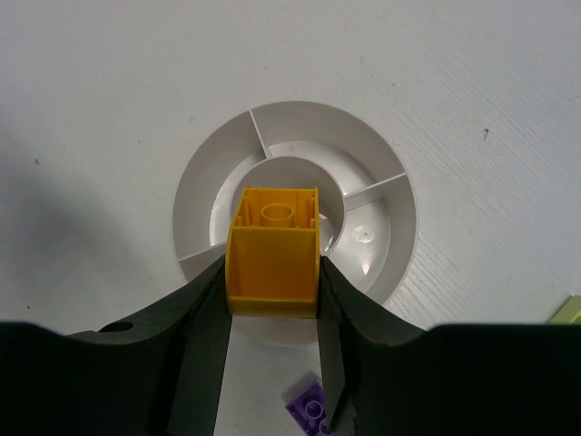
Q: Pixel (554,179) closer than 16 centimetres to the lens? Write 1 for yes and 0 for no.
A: 0
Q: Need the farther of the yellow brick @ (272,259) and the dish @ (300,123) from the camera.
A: The dish.
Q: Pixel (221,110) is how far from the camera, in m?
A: About 0.324 metres.
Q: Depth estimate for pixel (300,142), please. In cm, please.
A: About 28.5 centimetres.
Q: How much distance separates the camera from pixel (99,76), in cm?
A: About 33.9 centimetres.
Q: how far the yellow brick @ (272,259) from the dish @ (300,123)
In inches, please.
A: About 5.9 inches.
